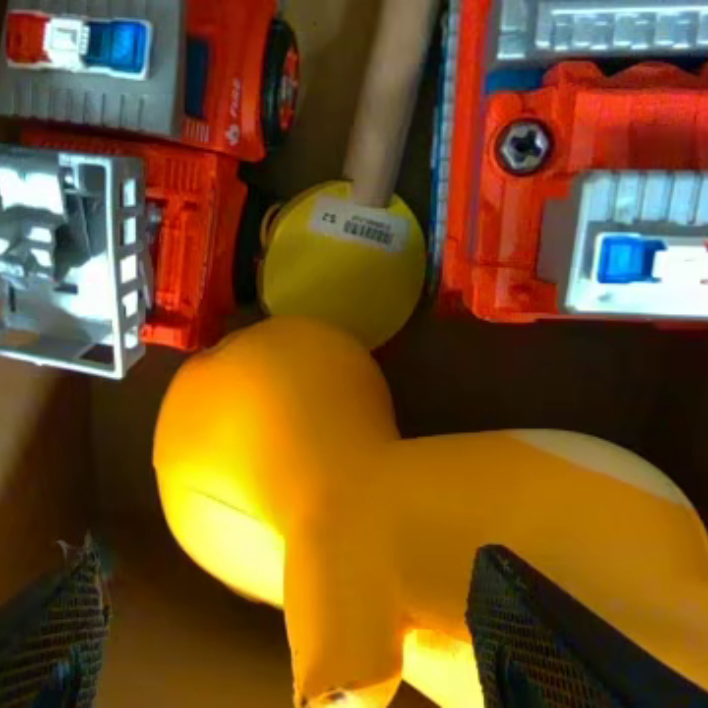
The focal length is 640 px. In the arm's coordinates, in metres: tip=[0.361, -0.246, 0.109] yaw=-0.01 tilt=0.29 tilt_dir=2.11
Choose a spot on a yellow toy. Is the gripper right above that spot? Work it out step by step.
Yellow toy: at (337, 518)
Where the gripper would land: (294, 558)
Gap right in the image ≈ 0.006 m
Gap up in the image ≈ 0.005 m
Image right, in the arm's axes = (cos(yaw), sin(yaw)) = (cos(-0.01), sin(-0.01)) = (1.000, -0.010)
Image up, in the arm's axes = (-sin(yaw), cos(yaw)) = (0.010, 1.000)
Move = gap right × image right + gap up × image up = 0.006 × (1.000, -0.010) + 0.005 × (0.010, 1.000) = (0.006, 0.005) m
New position = tip + move = (0.361, -0.246) + (0.006, 0.005) = (0.367, -0.241) m
Distance to move = √(0.006² + 0.005²) = 0.008 m
Lined up (within 0.02 m)? 0.008 < 0.02, so yes
